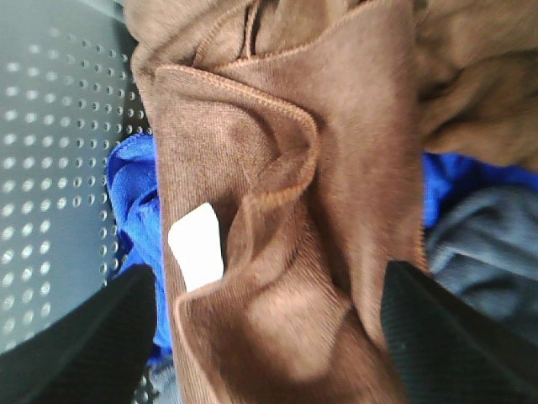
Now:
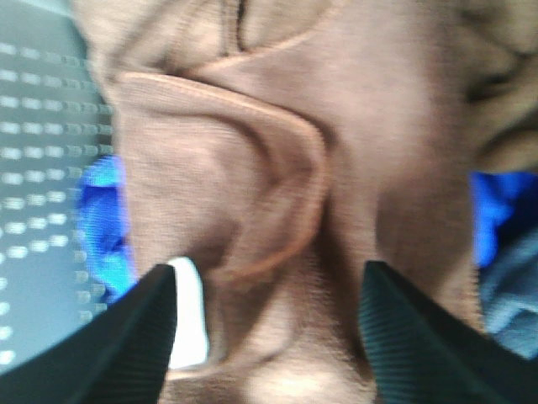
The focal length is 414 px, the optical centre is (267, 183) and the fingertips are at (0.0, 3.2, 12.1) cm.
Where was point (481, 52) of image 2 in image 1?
[430, 66]
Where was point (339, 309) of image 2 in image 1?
[320, 247]
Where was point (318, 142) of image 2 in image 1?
[310, 126]
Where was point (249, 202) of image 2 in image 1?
[255, 167]
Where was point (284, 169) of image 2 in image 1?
[283, 145]
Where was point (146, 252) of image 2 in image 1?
[171, 203]
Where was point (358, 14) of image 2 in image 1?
[345, 33]
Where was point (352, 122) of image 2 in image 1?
[337, 112]
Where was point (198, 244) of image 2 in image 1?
[211, 200]
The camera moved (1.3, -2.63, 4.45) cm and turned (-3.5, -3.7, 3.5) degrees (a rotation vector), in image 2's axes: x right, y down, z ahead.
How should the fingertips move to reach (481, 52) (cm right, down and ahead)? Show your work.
Match in image 1: (430, 66)
Lens distortion: small
Without the rotation = (430, 66) rotated by (3.5, 3.7, -3.5) degrees = (457, 23)
Disparity in y = 23 − 52 = -29 px
Pixels from centre = 23 − 183 = -160 px
Depth = (focal length × move down − pixels from centre × move ahead) ÷ disparity = (414 × (-2.63) − (-160) × 4.45) ÷ (-29) = (-1088.82 − (-712)) ÷ (-29) = -376.82 ÷ (-29) = 13.0 cm
Right of the camera = (x − centre x) × depth ÷ focal length = (481 − 267) × 13.0 ÷ 414 = 6.7 cm
Down from the camera = (y − centre y) × depth ÷ focal length = (52 − 183) × 13.0 ÷ 414 = -4.1 cm
From the fingertips = (right, down, depth) − fingertips = (6.7, -4.1, 13.0) − (0.0, 3.2, 12.1) = (6.7, -7.3, 0.9) cm
Between the fingers? no
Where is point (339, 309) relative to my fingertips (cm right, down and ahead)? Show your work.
Match in image 1: (320, 247)
Lens distortion: small
Without the rotation = (320, 247) rotated by (3.5, 3.7, -3.5) degrees = (350, 218)
Disparity in y = 218 − 309 = -91 px
Pixels from centre = 218 − 183 = 35 px
Depth = (focal length × move down − pixels from centre × move ahead) ÷ disparity = (414 × (-2.63) − 35 × 4.45) ÷ (-91) = (-1088.82 − 155.75) ÷ (-91) = -1244.57 ÷ (-91) = 13.7 cm
Right of the camera = (x − centre x) × depth ÷ focal length = (339 − 267) × 13.7 ÷ 414 = 2.4 cm
Down from the camera = (y − centre y) × depth ÷ focal length = (309 − 183) × 13.7 ÷ 414 = 4.2 cm
From the fingertips = (right, down, depth) − fingertips = (2.4, 4.2, 13.7) − (0.0, 3.2, 12.1) = (2.4, 1.0, 1.6) cm
Between the fingers? maybe
